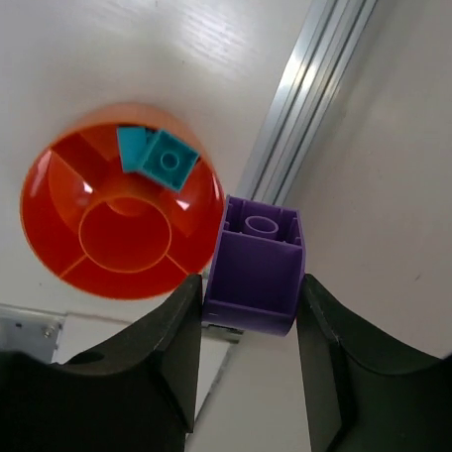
- How wide must the gripper open to fit around the purple lego? Answer in a sentence.
- Measured across, the purple lego comes to 1.3 inches.
- Depth of the purple lego from the viewer? Answer in a sentence.
- From the viewpoint of this photo, the purple lego is 5.6 inches away.
